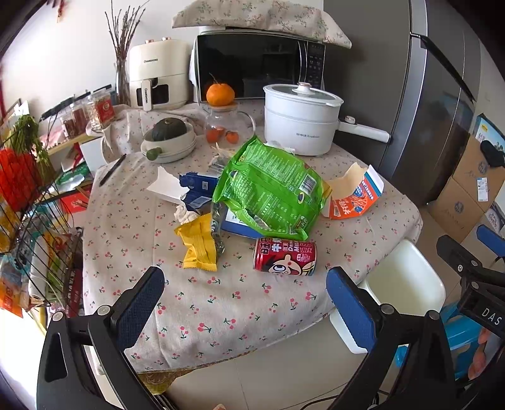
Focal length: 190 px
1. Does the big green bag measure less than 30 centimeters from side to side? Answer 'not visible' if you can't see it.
Yes.
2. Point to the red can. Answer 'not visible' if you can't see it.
(x=285, y=257)
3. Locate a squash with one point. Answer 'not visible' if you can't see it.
(x=169, y=128)
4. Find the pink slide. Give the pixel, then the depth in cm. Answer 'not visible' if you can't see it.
not visible
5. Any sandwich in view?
No.
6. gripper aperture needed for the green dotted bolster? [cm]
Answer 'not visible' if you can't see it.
not visible
